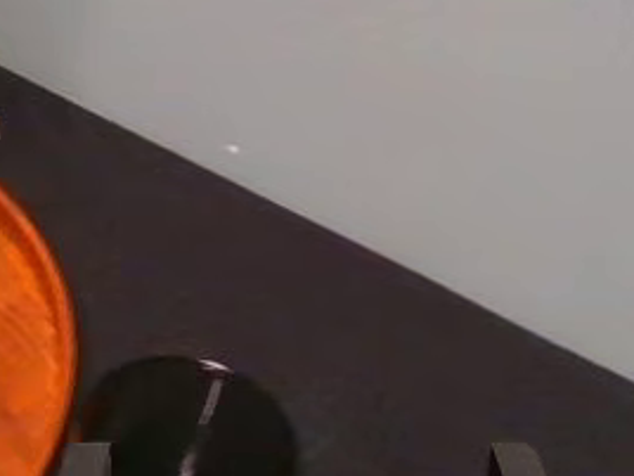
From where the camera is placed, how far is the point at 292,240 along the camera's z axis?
47.5 cm

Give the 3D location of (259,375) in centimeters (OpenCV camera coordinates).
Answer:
(-2.4, 5.6, 38.5)

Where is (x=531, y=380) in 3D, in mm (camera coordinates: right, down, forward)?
(97, 64, 434)

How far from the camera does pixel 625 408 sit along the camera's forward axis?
43.7cm

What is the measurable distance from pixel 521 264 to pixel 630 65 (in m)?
0.112

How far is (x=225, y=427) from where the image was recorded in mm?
305

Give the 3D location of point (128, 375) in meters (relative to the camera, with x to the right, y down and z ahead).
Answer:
(-0.058, 0.042, 0.287)

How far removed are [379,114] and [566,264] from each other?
0.382ft

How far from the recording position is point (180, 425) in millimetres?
308

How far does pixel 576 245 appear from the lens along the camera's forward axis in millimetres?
453

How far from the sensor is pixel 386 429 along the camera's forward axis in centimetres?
38.0

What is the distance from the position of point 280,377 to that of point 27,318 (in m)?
0.105

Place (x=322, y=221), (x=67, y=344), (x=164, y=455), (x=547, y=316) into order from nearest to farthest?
(x=164, y=455) → (x=67, y=344) → (x=547, y=316) → (x=322, y=221)

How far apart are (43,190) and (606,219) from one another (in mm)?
270

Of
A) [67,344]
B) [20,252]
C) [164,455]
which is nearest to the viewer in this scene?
[164,455]

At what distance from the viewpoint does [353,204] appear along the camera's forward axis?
19.50 inches

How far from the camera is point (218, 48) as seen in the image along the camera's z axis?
49.2 cm

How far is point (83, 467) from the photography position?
16.8 cm

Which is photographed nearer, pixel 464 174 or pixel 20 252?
pixel 20 252

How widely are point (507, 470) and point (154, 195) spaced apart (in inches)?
13.06

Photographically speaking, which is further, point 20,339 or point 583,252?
point 583,252

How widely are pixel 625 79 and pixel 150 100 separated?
256 mm

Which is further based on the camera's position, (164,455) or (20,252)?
(20,252)
